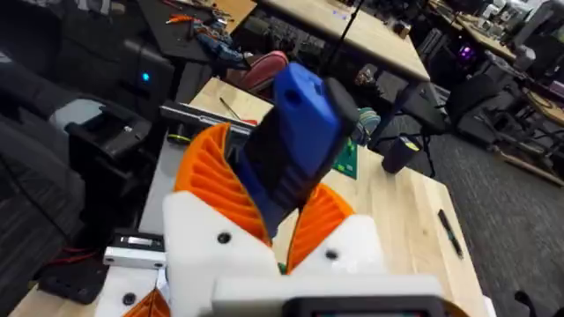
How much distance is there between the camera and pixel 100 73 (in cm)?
165.2

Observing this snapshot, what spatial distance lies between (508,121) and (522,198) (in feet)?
3.799

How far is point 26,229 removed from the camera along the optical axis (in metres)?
1.118

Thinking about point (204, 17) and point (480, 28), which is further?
point (480, 28)

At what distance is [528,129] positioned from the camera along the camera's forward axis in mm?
3586

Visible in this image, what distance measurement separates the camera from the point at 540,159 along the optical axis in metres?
3.641

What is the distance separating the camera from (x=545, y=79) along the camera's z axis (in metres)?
3.350

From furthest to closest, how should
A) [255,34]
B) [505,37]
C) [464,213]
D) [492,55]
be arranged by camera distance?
[505,37] > [492,55] > [464,213] > [255,34]

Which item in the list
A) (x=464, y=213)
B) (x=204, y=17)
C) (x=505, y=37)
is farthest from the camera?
(x=505, y=37)

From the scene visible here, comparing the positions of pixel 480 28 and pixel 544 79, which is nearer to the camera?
pixel 544 79

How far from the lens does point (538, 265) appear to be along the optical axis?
2248 mm

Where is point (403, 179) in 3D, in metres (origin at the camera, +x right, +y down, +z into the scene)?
(0.335, 0.072, 0.921)

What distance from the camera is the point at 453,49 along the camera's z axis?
12.335ft

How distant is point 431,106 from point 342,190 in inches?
80.55

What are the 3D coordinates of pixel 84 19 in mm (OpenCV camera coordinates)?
(-1192, -796, 1903)

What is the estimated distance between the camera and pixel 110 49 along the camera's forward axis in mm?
1814

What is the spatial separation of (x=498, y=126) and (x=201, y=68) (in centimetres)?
389.4

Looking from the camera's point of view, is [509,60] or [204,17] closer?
[204,17]

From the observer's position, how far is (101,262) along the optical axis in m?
0.429

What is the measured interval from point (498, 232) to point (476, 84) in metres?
1.096

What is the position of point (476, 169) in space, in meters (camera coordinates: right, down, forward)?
(1.744, 0.142, 2.951)

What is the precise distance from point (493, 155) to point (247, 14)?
3.144 m

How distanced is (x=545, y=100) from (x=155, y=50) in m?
3.792
